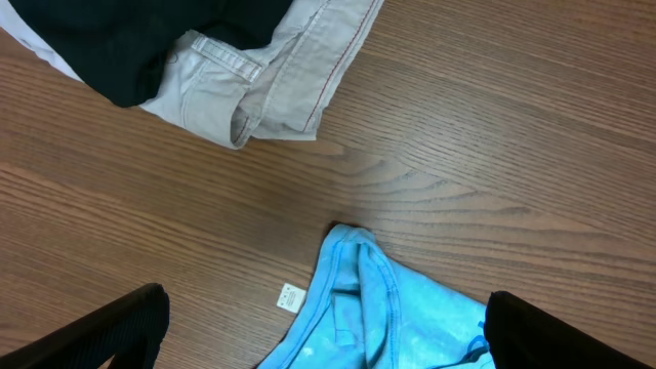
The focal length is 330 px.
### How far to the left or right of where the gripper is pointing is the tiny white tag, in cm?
left: 3.6 cm

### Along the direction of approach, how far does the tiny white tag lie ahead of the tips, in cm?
18.0 cm

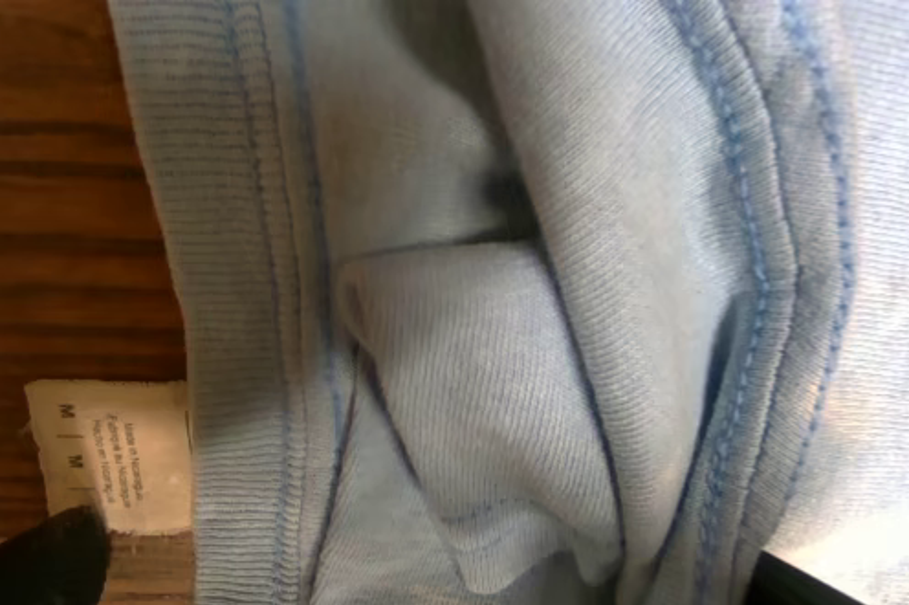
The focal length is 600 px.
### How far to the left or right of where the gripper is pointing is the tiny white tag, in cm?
left: 4.2 cm

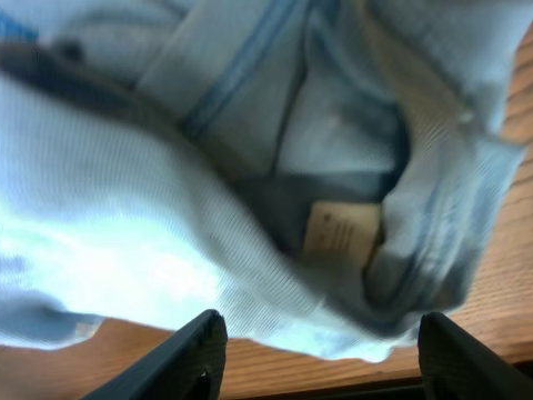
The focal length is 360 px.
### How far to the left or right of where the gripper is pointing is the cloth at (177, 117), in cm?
left: 5.6 cm

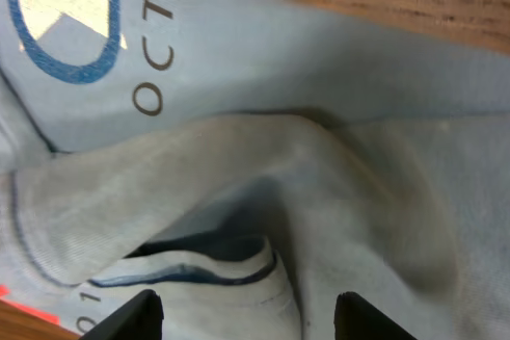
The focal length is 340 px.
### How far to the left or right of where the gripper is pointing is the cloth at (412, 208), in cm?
right: 6.4 cm

